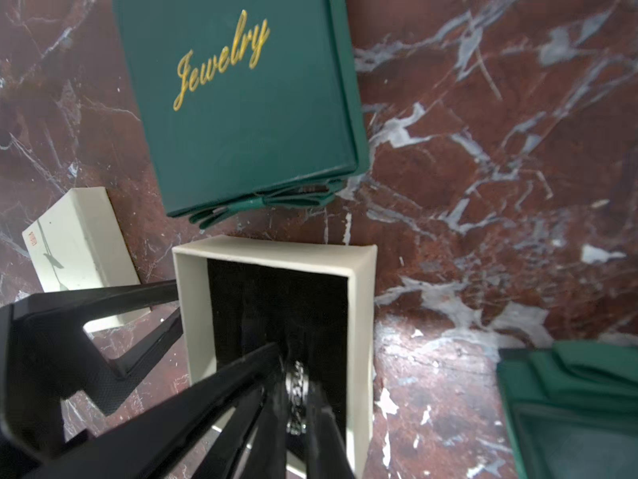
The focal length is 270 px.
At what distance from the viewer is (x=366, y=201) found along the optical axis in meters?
0.115

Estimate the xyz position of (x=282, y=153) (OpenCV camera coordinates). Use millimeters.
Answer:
(-12, -26, 85)

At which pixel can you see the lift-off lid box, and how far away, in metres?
[276,252], 0.113 metres

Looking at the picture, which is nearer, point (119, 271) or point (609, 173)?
point (609, 173)

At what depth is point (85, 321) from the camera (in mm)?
112

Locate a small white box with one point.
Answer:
(82, 252)

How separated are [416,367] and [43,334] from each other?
160 millimetres

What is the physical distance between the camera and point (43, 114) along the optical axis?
183 millimetres

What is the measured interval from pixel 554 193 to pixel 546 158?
1.1 centimetres

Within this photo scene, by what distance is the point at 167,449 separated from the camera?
66mm

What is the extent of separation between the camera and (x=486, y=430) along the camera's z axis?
118mm

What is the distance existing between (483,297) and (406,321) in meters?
0.030

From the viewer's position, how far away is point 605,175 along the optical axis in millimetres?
90

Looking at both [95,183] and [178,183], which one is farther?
[95,183]

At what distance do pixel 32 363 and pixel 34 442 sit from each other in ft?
0.122

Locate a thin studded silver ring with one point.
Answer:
(294, 392)

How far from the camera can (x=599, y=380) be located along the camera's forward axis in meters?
0.075

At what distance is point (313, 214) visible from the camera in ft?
0.409

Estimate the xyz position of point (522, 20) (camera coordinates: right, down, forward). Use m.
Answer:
(0.061, -0.062, 0.089)

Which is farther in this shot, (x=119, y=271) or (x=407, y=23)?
(x=119, y=271)
